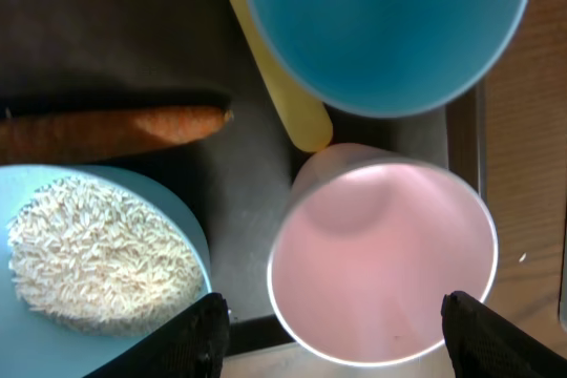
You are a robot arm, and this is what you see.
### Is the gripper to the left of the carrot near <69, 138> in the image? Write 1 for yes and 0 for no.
0

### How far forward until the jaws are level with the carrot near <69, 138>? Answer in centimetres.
Looks like 6.8 centimetres.

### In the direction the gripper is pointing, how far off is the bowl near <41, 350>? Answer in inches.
1.7 inches.

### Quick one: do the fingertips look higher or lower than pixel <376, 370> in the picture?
In the picture, the fingertips appear higher than pixel <376, 370>.

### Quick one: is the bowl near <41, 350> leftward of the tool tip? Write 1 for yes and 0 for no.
1

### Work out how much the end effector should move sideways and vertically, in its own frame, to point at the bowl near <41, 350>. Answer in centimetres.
It's 14.2 centimetres left and 7.2 centimetres down.

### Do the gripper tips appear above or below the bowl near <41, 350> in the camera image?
In the camera image, the gripper tips are above the bowl near <41, 350>.

